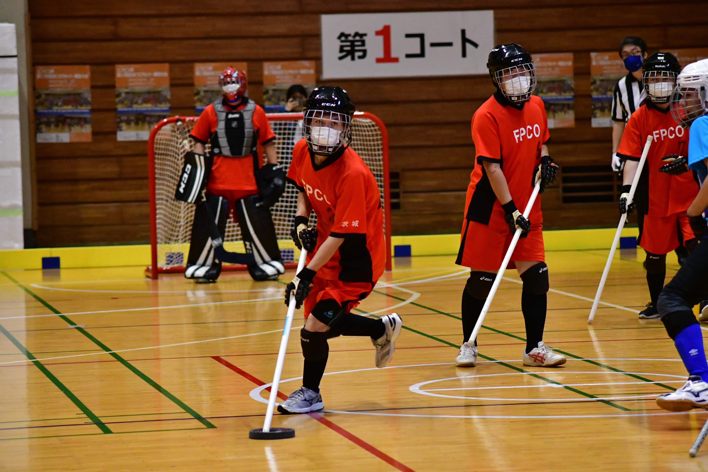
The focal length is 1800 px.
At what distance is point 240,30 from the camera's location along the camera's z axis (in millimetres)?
21297

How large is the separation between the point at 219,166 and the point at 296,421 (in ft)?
30.3

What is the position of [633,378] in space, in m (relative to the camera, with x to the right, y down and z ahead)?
(1.34, 0.68, 8.63)

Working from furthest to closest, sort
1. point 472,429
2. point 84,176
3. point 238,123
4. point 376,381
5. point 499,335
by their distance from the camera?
point 84,176 → point 238,123 → point 499,335 → point 376,381 → point 472,429

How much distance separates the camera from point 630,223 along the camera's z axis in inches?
864

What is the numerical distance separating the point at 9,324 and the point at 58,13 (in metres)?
8.83

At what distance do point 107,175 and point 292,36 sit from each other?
9.00ft

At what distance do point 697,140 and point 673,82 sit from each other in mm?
4091

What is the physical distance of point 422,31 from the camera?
70.3ft

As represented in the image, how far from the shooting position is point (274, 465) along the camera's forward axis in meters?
6.29

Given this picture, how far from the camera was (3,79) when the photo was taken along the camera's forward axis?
1922 centimetres

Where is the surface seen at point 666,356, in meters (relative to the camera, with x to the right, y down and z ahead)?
(1.67, 0.64, 9.60)

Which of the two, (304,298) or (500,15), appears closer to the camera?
(304,298)

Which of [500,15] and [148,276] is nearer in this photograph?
[148,276]

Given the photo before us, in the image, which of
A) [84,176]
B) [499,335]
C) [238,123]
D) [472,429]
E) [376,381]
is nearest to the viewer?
[472,429]

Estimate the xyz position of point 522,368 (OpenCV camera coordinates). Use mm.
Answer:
(871, 687, 9305)

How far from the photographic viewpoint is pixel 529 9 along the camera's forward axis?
21.9 m

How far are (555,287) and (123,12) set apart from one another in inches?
305

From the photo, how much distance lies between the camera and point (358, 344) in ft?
35.7

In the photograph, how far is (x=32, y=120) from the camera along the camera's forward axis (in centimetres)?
2059

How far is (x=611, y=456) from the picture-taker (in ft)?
20.9

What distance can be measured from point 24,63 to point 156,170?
295 cm
